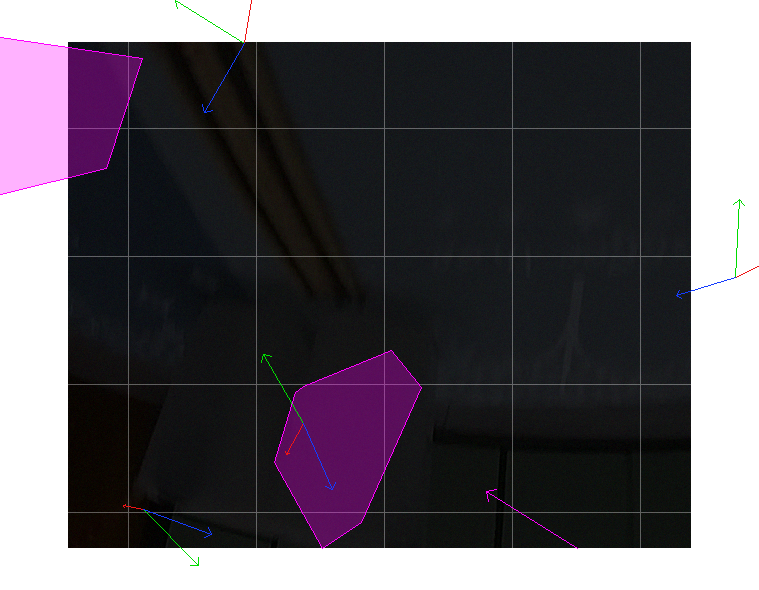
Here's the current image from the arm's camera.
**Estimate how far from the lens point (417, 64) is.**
Around 6.9 in.

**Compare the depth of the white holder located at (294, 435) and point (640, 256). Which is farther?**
the white holder located at (294, 435)

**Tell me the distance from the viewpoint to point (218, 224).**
Estimated at 10.8 in.

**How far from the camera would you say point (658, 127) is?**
Looks like 7.0 in.

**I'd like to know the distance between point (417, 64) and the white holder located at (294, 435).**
About 7.8 in apart.

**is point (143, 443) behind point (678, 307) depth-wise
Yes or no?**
Yes

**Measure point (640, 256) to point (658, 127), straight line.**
Somewhere around 3.0 in.

